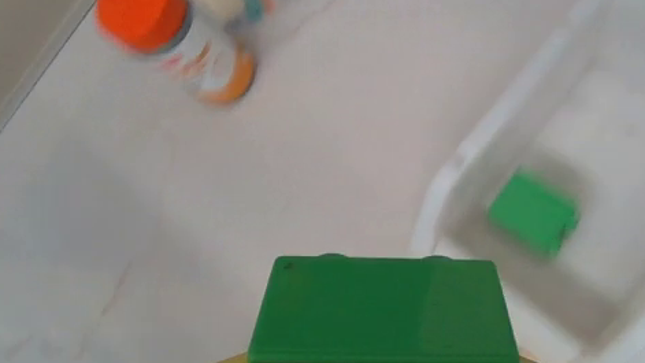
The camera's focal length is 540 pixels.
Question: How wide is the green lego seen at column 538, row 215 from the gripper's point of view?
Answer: 4.2 cm.

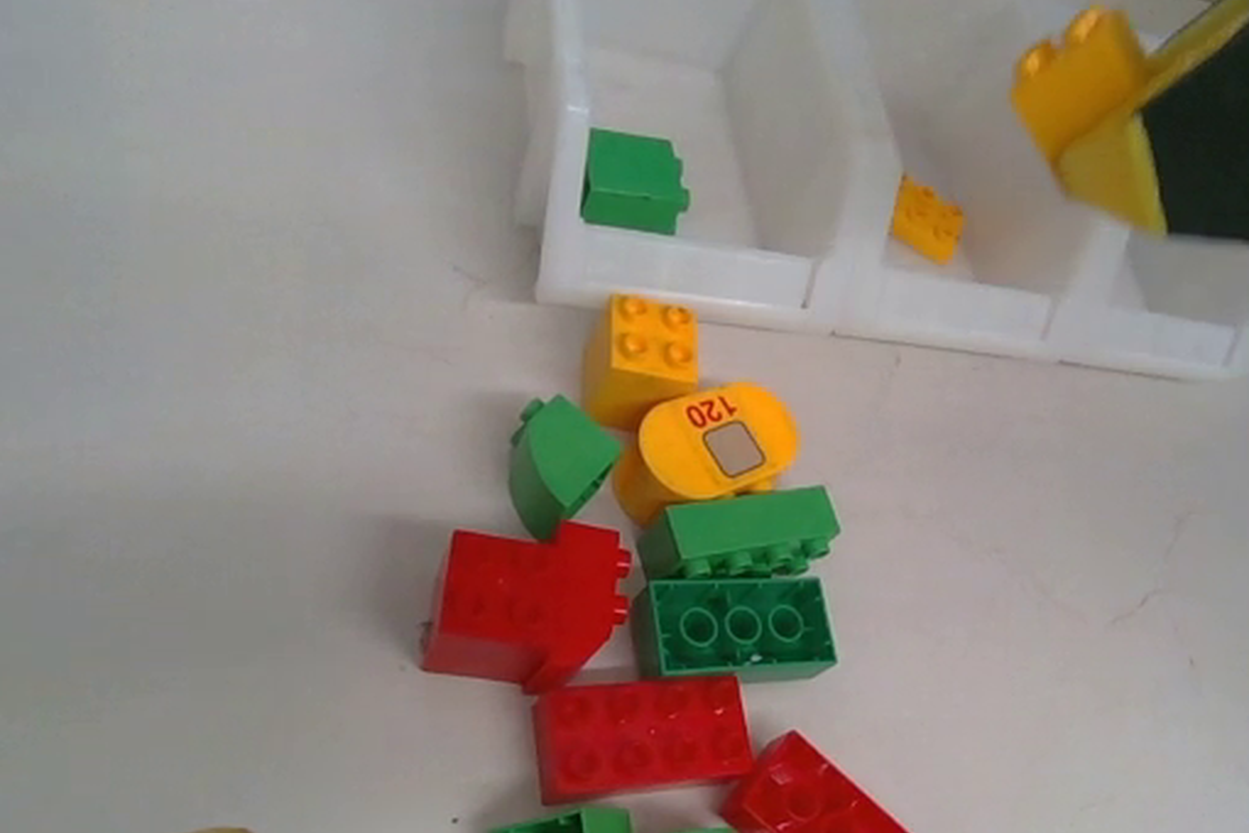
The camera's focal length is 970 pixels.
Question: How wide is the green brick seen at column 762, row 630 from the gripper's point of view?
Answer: 3.1 cm.

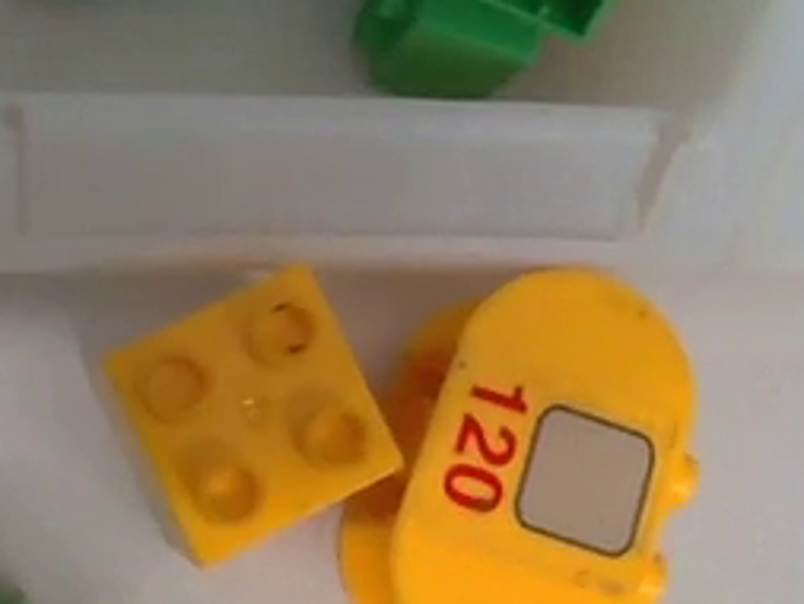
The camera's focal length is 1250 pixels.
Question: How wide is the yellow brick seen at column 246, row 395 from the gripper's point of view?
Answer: 3.1 cm.

